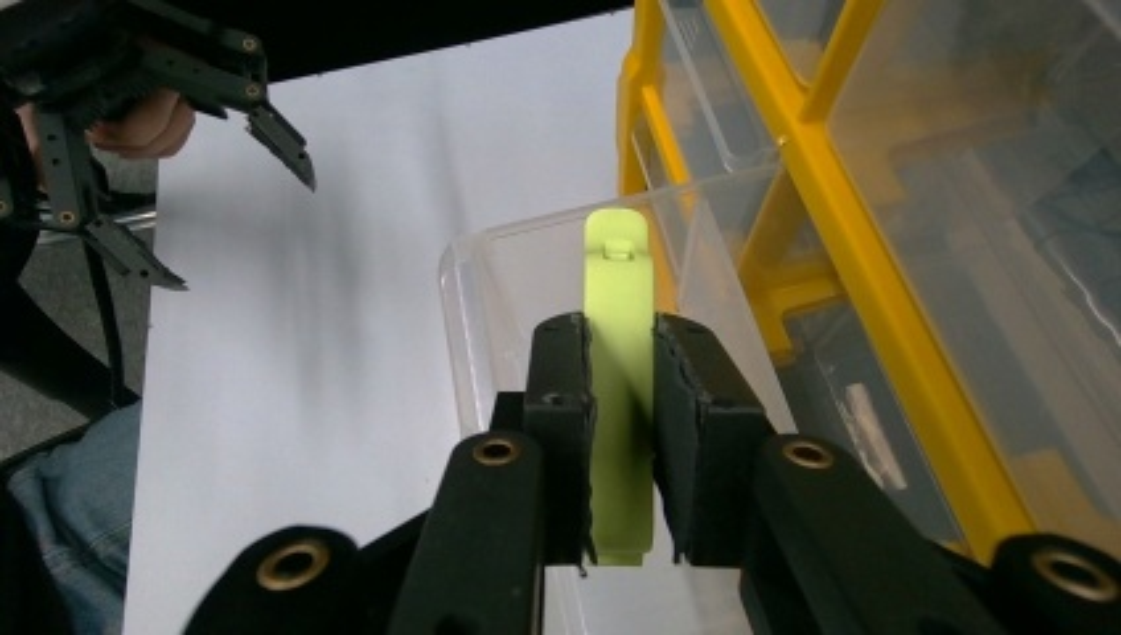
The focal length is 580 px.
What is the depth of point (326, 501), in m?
0.328
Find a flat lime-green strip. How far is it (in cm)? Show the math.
Position in the image: (622, 384)
Edges: (618, 210), (618, 564)
Span in the image = 564 - 210 = 354 px
True span ≈ 5.8 cm
Distance from the camera = focal length × true span / span in the image = 580 × 5.8 / 354 = 9.5 cm
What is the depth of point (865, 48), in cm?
13.1
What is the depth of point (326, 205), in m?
0.416
